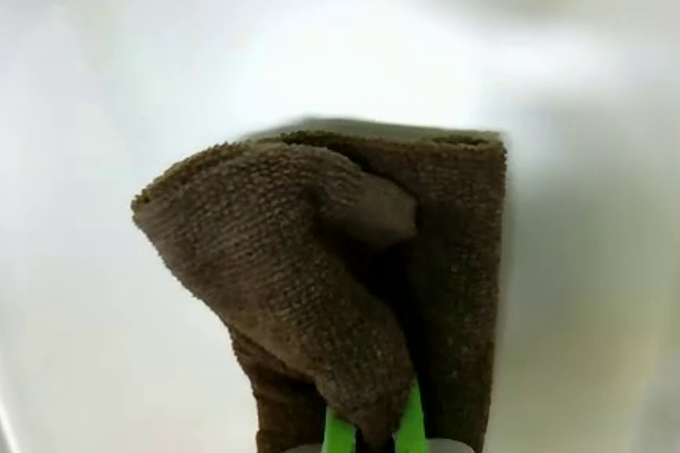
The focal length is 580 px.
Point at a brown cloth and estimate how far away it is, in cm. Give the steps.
Position in the image: (340, 252)
Edge pixels: (310, 133), (360, 431)
Span in the image = sqrt((360 - 310)**2 + (431 - 133)**2) = 302 px
True span ~ 7.1 cm
Distance from the camera = focal length * true span / span in the image = 580 * 7.1 / 302 = 13.6 cm
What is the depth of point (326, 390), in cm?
12.0
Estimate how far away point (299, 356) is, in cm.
12.0
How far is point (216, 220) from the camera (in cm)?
11.7
